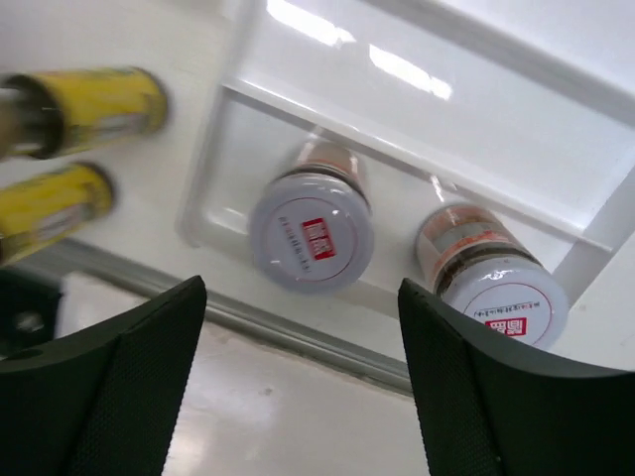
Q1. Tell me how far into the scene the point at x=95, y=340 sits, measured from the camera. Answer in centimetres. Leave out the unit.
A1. 8.6

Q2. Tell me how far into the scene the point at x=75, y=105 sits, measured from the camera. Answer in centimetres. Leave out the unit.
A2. 17.5

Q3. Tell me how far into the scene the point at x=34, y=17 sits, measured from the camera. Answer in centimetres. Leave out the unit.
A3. 24.6

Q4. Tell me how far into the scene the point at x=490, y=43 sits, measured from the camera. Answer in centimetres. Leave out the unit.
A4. 22.8

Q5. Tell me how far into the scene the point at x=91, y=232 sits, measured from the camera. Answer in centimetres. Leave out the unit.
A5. 30.6

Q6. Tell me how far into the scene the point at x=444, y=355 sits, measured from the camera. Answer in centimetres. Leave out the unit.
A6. 9.3

